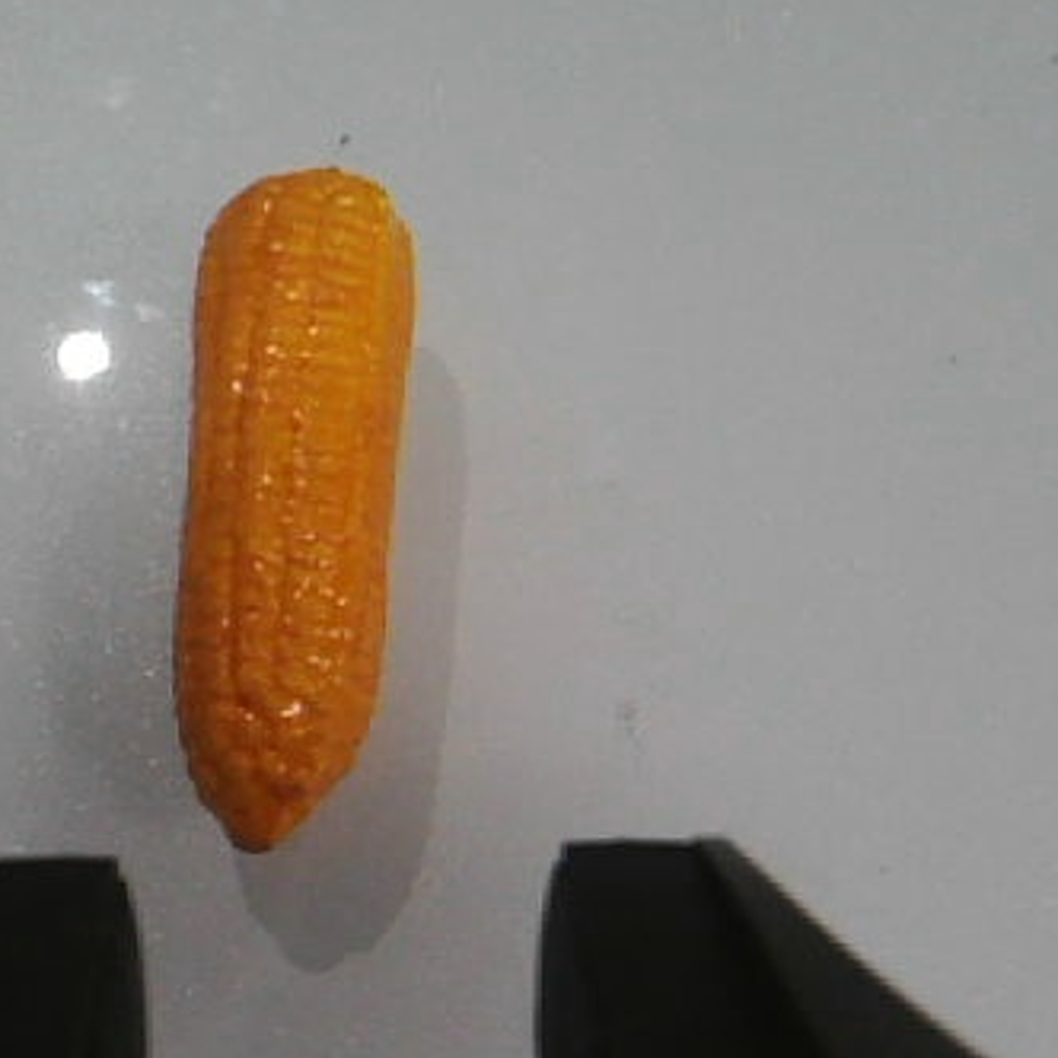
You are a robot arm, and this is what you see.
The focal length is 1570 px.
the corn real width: 37 mm
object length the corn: 132 mm
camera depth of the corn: 296 mm
